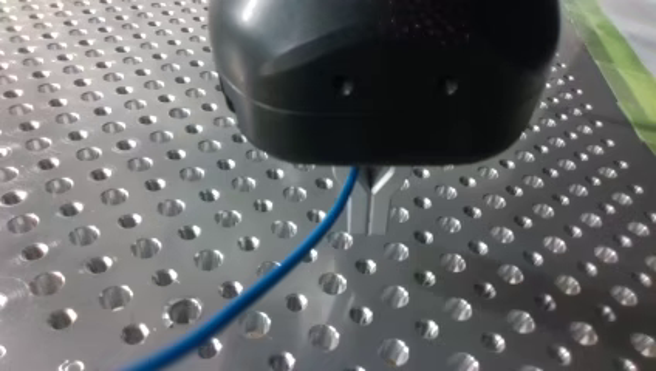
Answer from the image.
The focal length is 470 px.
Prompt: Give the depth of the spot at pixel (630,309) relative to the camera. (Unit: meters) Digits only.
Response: 0.158

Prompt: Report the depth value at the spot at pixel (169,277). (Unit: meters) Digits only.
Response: 0.142

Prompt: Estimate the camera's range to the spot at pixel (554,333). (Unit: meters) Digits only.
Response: 0.146

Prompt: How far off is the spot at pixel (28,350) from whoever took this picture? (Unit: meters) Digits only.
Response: 0.118

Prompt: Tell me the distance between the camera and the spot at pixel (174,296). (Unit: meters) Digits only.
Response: 0.136

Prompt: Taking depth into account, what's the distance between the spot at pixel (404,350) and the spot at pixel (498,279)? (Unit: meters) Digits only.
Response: 0.048

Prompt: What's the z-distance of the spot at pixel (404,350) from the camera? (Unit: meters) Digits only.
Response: 0.134

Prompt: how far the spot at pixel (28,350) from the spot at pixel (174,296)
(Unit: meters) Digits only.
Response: 0.037

